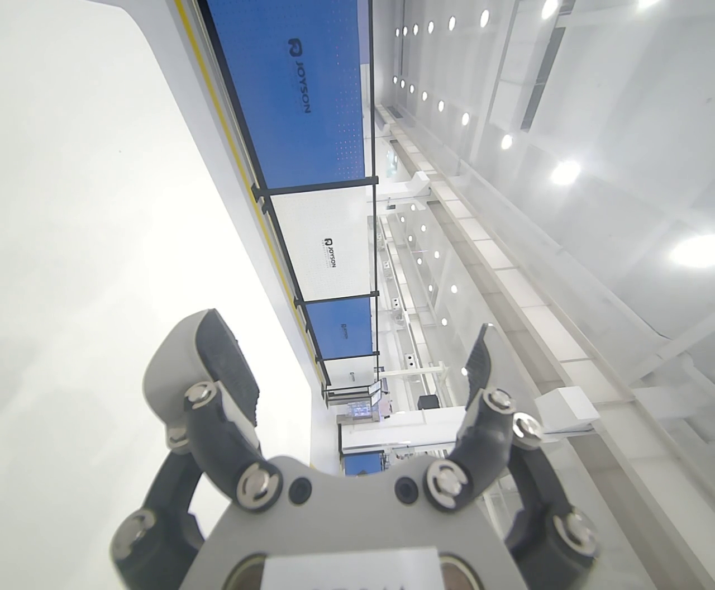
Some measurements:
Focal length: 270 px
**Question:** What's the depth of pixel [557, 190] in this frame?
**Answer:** about 4.73 m

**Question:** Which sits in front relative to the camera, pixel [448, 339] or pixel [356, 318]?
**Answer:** pixel [356, 318]

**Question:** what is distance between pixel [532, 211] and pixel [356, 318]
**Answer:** about 4.75 m

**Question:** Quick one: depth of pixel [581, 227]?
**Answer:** about 4.43 m

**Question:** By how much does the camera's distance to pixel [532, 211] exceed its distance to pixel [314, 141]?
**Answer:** about 3.26 m

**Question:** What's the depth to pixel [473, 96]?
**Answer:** about 6.18 m

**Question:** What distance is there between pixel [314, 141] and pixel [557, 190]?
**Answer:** about 5.10 m

